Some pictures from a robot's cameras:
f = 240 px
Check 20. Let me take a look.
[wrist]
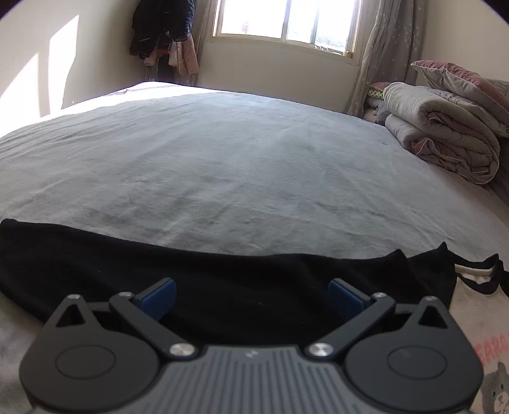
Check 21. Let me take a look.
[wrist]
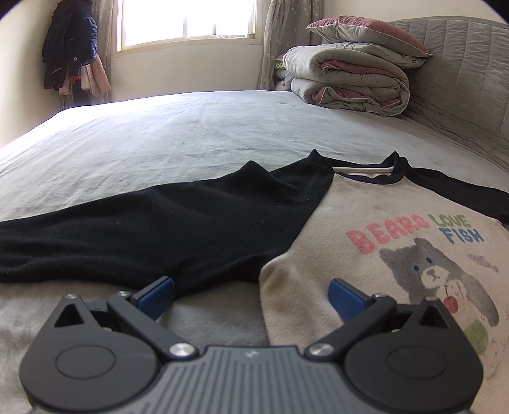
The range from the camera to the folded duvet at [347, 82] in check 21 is seventy-eight centimetres.
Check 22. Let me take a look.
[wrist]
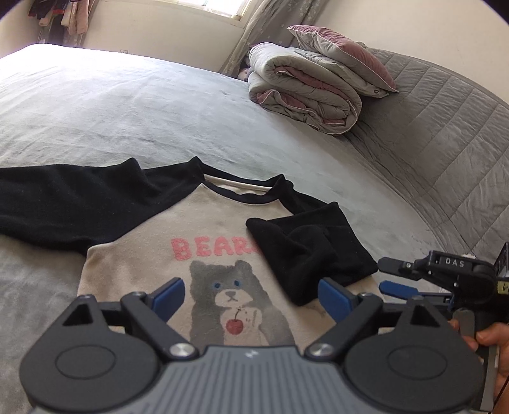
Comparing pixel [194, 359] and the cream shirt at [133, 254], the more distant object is the cream shirt at [133, 254].
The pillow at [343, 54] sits seventy-five centimetres from the camera.
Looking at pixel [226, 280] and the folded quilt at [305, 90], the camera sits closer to pixel [226, 280].
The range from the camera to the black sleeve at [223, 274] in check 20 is eighteen centimetres.
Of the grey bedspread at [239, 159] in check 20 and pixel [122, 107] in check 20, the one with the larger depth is pixel [122, 107] in check 20.
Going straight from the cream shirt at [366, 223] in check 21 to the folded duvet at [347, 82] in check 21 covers eighty-six centimetres.
